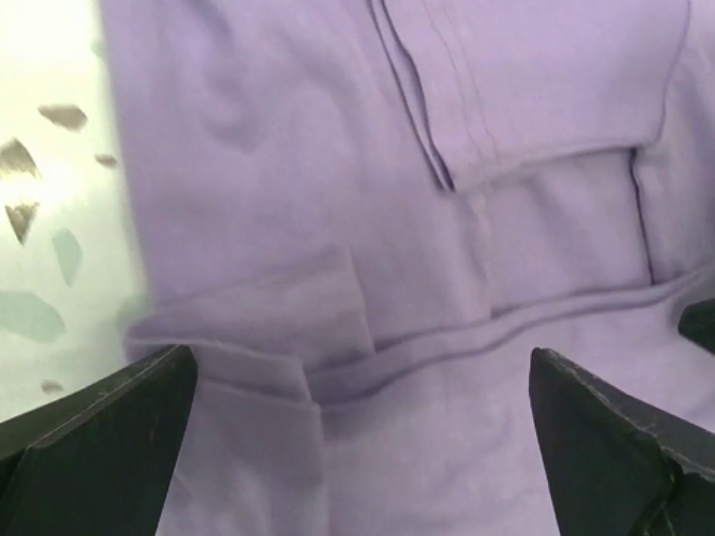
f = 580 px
**By how much does the camera's distance to pixel (477,204) exceed its distance to pixel (664,446)?
(A) 38 millimeters
(B) 122 millimeters
(C) 56 millimeters
(D) 83 millimeters**
B

**How far from pixel (635,496) is pixel (477,204)?
(A) 31 millimeters
(B) 64 millimeters
(C) 133 millimeters
(D) 278 millimeters**
C

**Along the viewing direction, how far away is pixel (235,256)?
(A) 181 millimeters
(B) 48 millimeters
(C) 116 millimeters
(D) 75 millimeters**
A

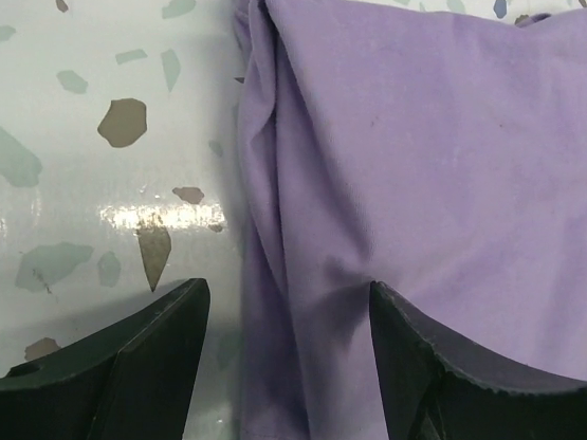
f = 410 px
**How far from pixel (104,108) is pixel (317,393)?
(A) 63 millimeters
(B) 124 millimeters**
B

**Along the viewing direction, how far away is pixel (317,393)?
(A) 100 millimeters
(B) 147 millimeters**
B

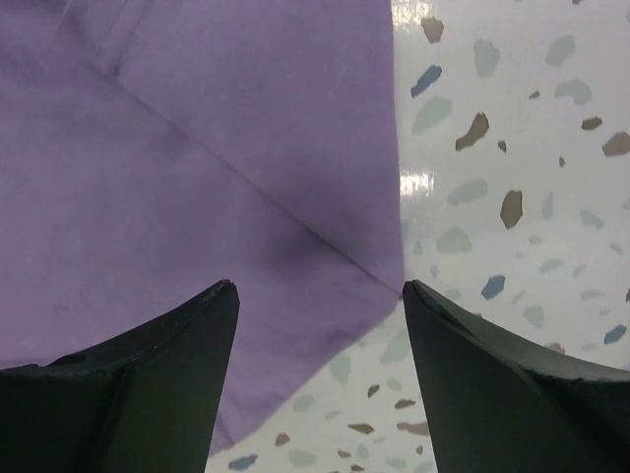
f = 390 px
**How far from pixel (429,294) is pixel (57,183)?
(A) 98 millimeters
(B) 157 millimeters**
B

**Along the viewing direction, how far away is pixel (57,183)?
(A) 43 millimeters
(B) 162 millimeters
(C) 105 millimeters
(D) 67 millimeters**
B

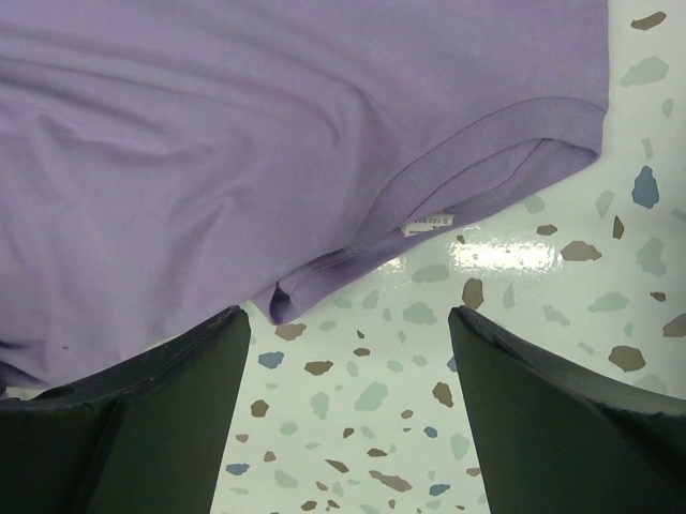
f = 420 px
**How far from pixel (329,30) is pixel (464,129)?
(A) 868 millimeters
(B) 400 millimeters
(C) 184 millimeters
(D) 85 millimeters**
D

**Along the viewing direction, how far away is pixel (329,30)?
(A) 211 millimeters
(B) 390 millimeters
(C) 1326 millimeters
(D) 719 millimeters**
A

